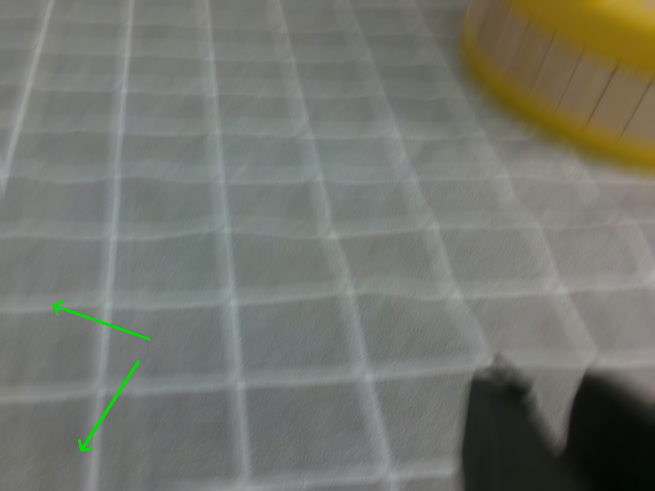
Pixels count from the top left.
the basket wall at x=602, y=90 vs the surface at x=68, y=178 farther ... The basket wall at x=602, y=90.
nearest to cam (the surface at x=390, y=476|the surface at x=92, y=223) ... The surface at x=390, y=476.
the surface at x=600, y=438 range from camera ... 103mm.
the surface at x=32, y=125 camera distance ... 317mm.
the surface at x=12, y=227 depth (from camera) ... 268mm.
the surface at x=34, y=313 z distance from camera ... 239mm.
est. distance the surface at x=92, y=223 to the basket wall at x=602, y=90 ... 263mm.
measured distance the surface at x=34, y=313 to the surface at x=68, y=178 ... 79mm.
